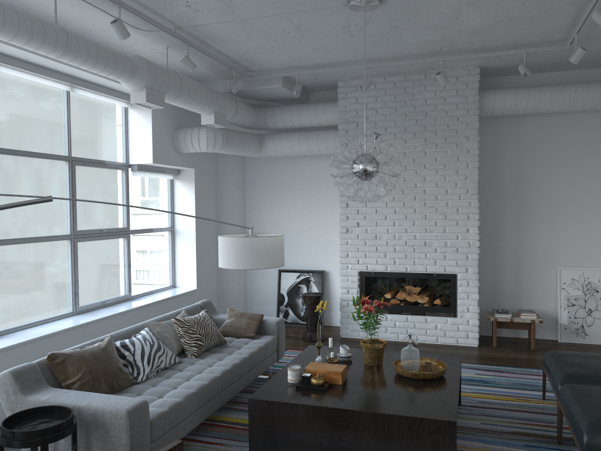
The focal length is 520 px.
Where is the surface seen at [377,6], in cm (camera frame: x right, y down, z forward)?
(60, -169, 402)

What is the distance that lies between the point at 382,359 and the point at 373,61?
10.7 ft

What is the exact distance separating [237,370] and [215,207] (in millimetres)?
3534

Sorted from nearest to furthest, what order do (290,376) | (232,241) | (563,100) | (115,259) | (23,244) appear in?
1. (232,241)
2. (290,376)
3. (563,100)
4. (23,244)
5. (115,259)

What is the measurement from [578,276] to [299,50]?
13.7ft

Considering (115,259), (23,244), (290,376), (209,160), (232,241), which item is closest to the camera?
(232,241)

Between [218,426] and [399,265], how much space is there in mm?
3172

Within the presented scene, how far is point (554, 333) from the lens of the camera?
20.7 ft

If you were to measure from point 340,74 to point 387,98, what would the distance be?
63cm

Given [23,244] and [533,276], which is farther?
[23,244]

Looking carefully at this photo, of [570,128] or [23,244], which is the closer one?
[570,128]

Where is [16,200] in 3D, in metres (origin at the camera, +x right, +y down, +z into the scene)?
(-11.37, -1.00, 20.81)

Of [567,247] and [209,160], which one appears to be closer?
[567,247]

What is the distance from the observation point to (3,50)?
4.18 m

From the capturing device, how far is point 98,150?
25138 mm

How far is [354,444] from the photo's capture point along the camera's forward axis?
3.19 m

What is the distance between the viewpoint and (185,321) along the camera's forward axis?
14.5 ft

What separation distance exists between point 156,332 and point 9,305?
60.7ft

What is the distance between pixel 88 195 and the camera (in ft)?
79.0

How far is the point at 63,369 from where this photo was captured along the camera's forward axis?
337 cm

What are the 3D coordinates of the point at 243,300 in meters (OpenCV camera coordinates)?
(-0.82, 1.08, 7.53)

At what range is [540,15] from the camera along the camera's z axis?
4.35 meters

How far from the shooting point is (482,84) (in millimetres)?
6476
